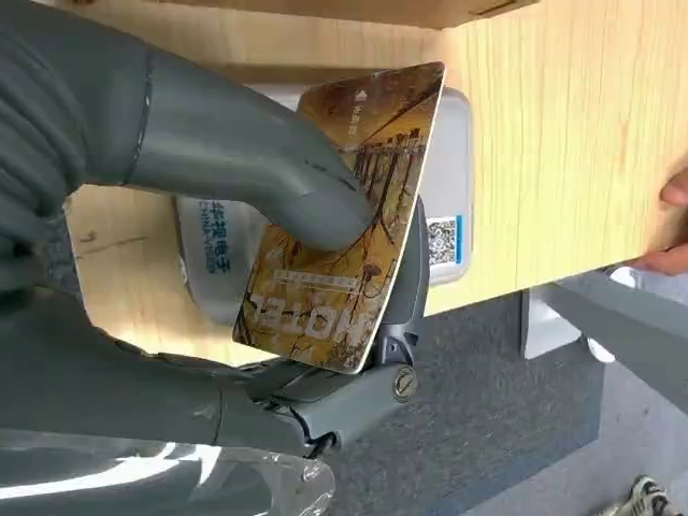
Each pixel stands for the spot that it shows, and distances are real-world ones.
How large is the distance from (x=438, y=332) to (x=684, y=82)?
946 mm

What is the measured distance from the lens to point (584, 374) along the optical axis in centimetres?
157.8

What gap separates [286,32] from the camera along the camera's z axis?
18.4cm

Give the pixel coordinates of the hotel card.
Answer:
[382,231]

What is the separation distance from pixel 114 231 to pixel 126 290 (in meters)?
0.02

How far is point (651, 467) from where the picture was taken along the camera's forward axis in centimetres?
199.0

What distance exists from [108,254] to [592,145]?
0.27 meters

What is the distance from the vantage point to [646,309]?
111.0cm

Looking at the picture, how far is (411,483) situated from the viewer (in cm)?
128.2

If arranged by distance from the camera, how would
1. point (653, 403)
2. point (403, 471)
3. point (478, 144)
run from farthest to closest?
point (653, 403), point (403, 471), point (478, 144)

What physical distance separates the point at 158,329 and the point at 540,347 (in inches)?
53.43

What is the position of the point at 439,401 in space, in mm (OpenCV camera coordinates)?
(263, 396, 1268)

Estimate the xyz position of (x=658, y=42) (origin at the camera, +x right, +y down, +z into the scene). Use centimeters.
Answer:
(20.5, -14.1, 29.2)

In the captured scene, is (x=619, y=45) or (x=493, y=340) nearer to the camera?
(x=619, y=45)

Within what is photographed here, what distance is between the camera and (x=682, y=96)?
1.039 feet

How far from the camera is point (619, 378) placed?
1.70m

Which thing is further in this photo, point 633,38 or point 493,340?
point 493,340

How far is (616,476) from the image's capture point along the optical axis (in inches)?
72.86
